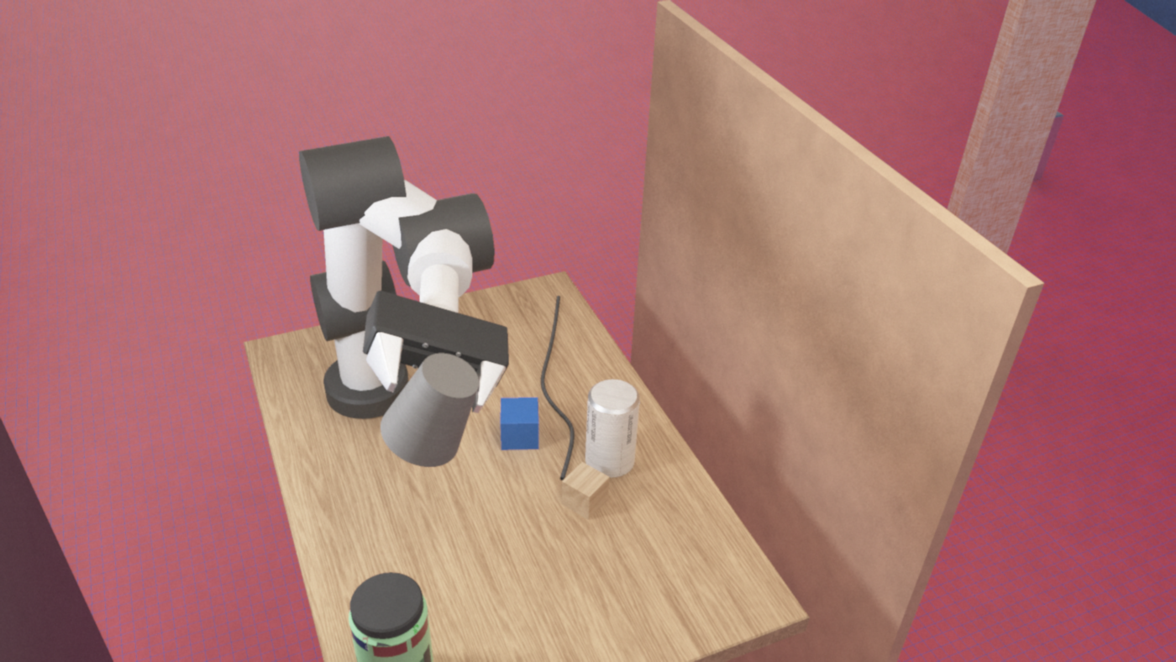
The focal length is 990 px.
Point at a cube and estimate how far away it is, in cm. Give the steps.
Location: (585, 491)
Edge pixels: (573, 510), (597, 470)
Size in the image = √((597 − 573)² + (510 − 470)²) = 47 px
True size ≈ 5.8 cm
Depth = focal length × true size ÷ size in the image = 990 × 5.8 ÷ 47 = 122.2 cm
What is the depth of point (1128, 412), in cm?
254.7
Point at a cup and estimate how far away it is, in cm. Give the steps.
Location: (432, 412)
Edge pixels: (410, 462), (446, 354)
Size in the image = √((446 − 410)² + (462 − 354)²) = 114 px
True size ≈ 10.7 cm
Depth = focal length × true size ÷ size in the image = 990 × 10.7 ÷ 114 = 92.9 cm
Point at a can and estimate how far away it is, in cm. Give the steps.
Location: (611, 427)
Edge pixels: (608, 475), (615, 380)
Size in the image = √((615 − 608)² + (475 − 380)²) = 95 px
True size ≈ 12.9 cm
Depth = focal length × true size ÷ size in the image = 990 × 12.9 ÷ 95 = 134.4 cm
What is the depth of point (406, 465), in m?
1.32
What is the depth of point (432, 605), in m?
1.15
